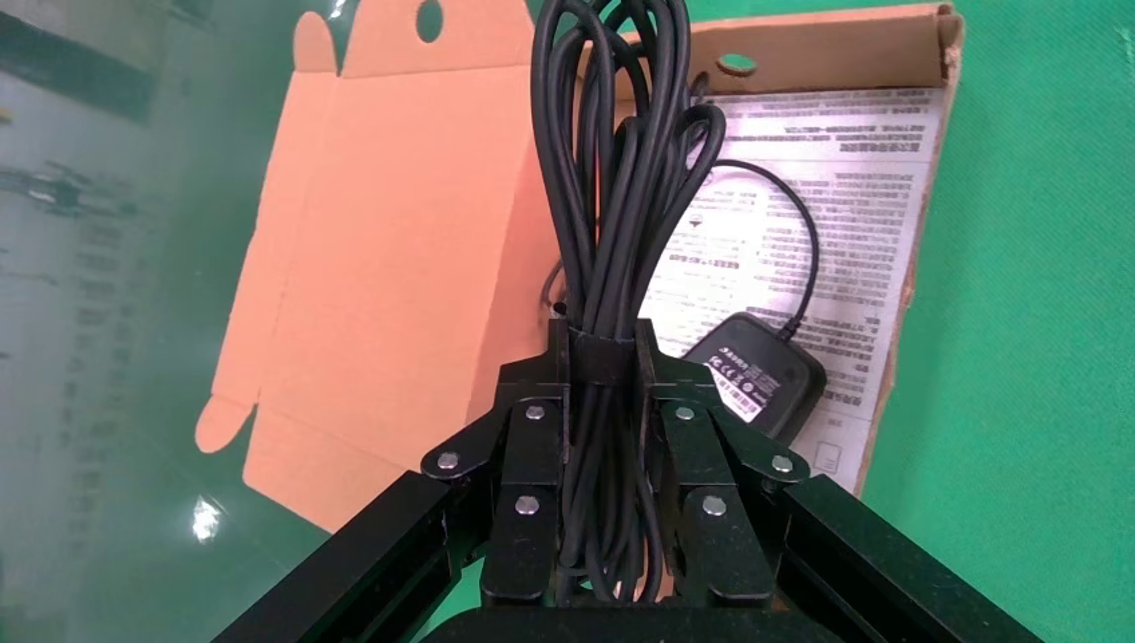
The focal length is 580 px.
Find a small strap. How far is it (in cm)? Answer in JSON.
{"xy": [601, 355], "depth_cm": 14.9}
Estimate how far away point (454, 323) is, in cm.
30.3
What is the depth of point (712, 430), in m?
0.115
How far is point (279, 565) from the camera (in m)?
0.437
